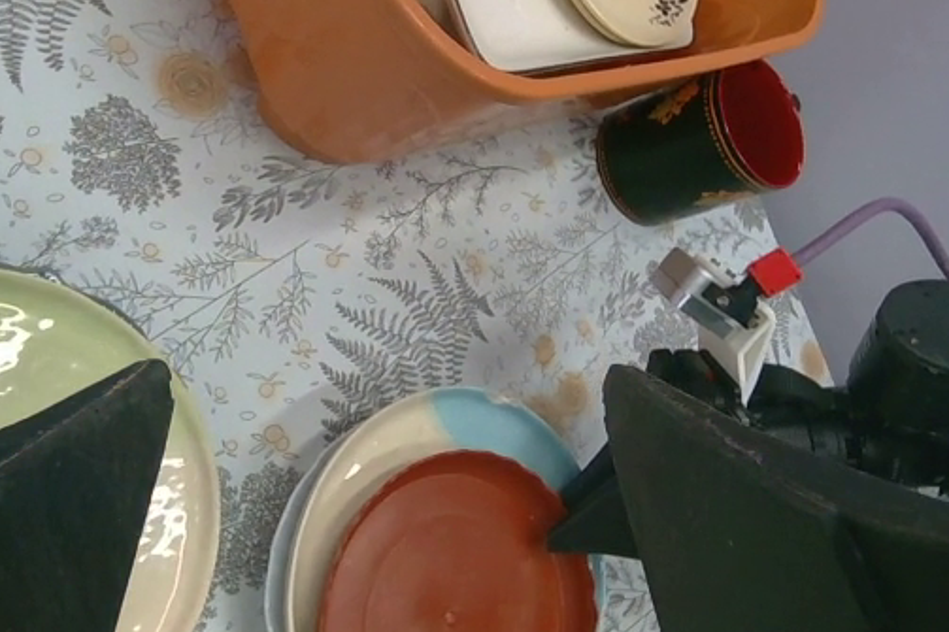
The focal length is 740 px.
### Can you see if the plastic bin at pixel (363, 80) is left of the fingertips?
Yes.

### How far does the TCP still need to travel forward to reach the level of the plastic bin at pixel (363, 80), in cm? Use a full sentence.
Along the gripper's pointing direction, the plastic bin at pixel (363, 80) lies ahead of the fingertips by 21.0 cm.

